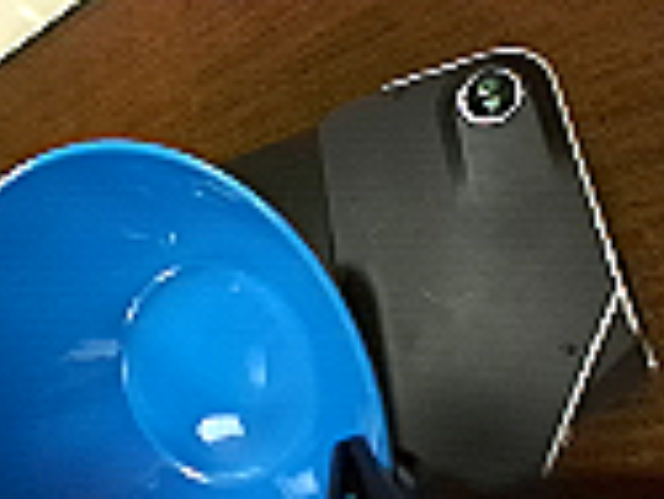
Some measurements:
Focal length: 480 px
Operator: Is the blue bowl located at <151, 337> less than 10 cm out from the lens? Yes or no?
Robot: no
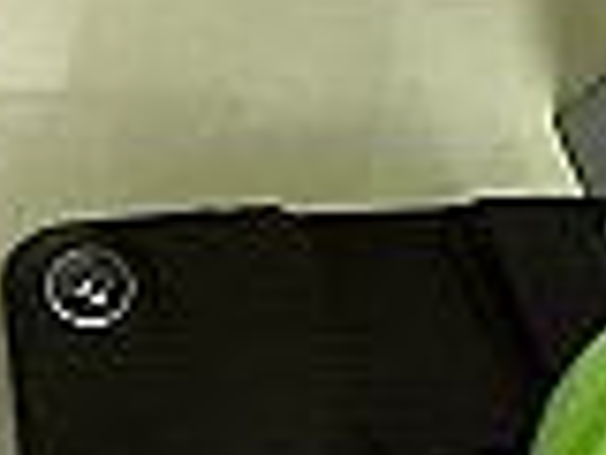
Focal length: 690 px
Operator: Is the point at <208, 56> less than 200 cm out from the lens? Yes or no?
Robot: yes
